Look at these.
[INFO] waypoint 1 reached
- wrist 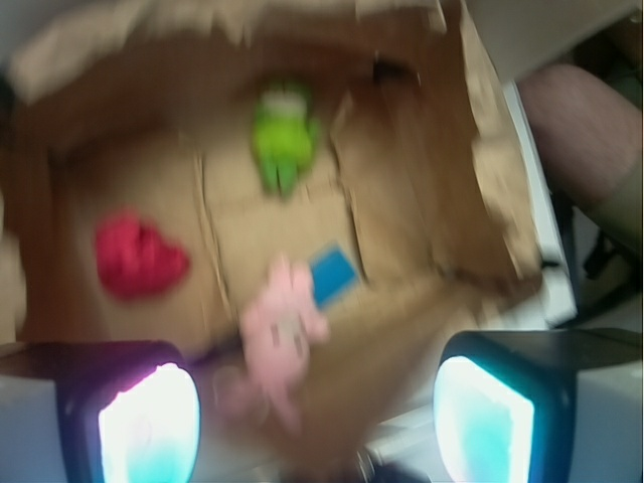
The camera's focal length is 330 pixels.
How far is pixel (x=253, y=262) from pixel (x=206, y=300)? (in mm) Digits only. 42
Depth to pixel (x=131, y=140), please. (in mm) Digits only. 234
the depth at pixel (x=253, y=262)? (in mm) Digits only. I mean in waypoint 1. 241
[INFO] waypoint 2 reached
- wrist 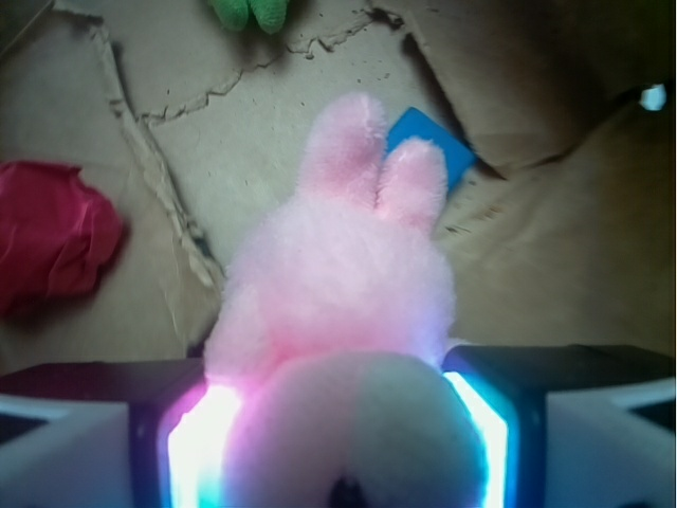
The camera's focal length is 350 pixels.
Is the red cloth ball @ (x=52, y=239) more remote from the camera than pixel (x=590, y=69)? no
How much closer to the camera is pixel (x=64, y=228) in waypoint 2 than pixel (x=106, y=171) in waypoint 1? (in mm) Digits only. 131
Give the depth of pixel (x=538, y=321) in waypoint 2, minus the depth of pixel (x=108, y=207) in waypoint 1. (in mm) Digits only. -110
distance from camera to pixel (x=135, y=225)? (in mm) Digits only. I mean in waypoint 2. 126
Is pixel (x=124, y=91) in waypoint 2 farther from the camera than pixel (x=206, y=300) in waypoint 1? no
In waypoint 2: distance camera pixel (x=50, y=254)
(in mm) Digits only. 97
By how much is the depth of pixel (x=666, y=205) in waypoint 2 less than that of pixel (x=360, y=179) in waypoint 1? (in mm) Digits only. 137
